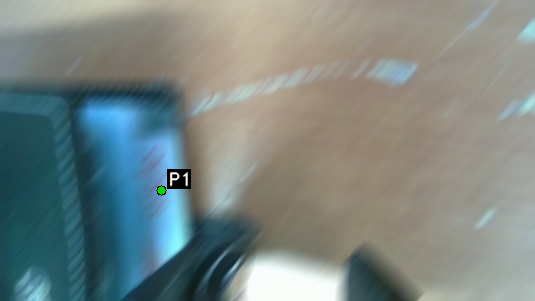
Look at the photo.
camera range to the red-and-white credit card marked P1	4 inches
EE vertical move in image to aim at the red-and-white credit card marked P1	up
